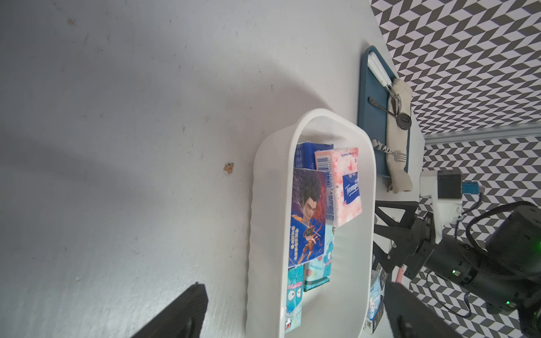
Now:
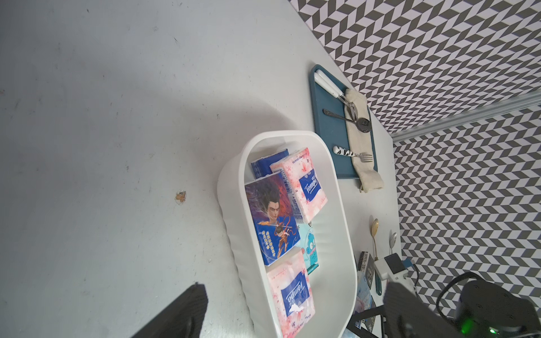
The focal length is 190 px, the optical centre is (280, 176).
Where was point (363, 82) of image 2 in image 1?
[411, 74]
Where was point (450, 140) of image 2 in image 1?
[489, 152]
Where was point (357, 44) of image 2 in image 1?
[416, 29]
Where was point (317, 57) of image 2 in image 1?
[371, 37]
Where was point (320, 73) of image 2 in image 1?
[373, 56]
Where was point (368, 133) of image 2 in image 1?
[406, 131]
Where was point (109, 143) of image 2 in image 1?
[169, 98]
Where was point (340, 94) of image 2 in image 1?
[388, 83]
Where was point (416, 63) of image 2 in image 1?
[476, 61]
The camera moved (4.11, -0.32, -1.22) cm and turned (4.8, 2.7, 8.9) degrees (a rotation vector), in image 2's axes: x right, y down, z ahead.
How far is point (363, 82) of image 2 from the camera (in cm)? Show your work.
Match in image 1: (411, 74)
Lens distortion: small, but non-square pixels can throw off triangulation
Depth by eye ≈ 57.2 cm
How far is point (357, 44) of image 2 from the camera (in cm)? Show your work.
Match in image 1: (416, 29)
Lens distortion: small, but non-square pixels can throw off triangulation
Depth by eye ≈ 46.2 cm
